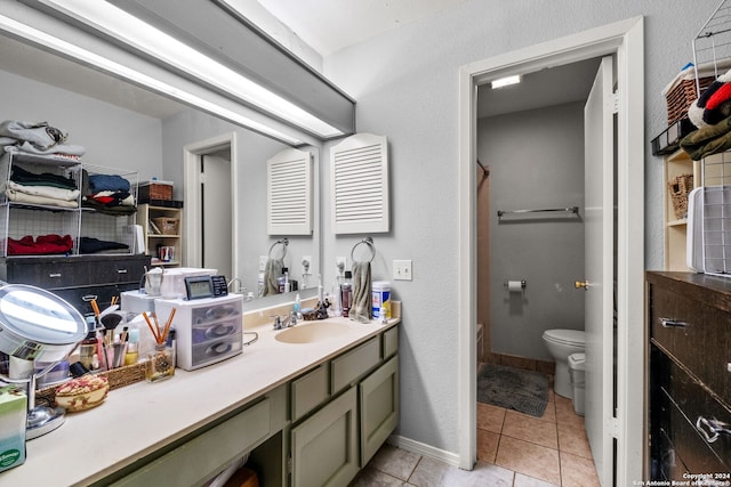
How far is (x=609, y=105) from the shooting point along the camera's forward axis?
4.82 feet

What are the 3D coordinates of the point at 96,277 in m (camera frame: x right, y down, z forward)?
(-0.95, 0.12, 1.10)

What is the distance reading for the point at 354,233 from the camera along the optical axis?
199 cm

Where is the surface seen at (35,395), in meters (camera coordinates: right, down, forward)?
(-0.84, 0.39, 0.80)

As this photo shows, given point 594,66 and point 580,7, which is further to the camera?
point 594,66

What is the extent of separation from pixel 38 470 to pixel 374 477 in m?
1.44

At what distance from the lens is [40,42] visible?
95cm

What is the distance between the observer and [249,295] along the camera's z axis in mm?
1675

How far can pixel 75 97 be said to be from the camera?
1.05 m

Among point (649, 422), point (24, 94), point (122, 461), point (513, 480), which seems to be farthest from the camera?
point (513, 480)

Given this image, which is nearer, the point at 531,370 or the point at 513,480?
the point at 513,480

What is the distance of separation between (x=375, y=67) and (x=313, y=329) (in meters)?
1.63

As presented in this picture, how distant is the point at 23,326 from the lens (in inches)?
27.8

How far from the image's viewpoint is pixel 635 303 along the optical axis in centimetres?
132

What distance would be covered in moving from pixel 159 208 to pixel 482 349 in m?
3.00

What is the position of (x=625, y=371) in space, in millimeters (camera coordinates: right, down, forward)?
(1111, 547, 1338)

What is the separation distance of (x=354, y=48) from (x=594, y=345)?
88.5 inches

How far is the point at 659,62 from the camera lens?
4.23 ft

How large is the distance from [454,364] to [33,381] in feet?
5.38

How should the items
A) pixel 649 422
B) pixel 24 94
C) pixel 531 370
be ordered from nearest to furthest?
pixel 24 94, pixel 649 422, pixel 531 370

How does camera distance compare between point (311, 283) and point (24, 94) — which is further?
point (311, 283)

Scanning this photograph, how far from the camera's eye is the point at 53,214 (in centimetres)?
102

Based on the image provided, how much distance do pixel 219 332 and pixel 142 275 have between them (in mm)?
394
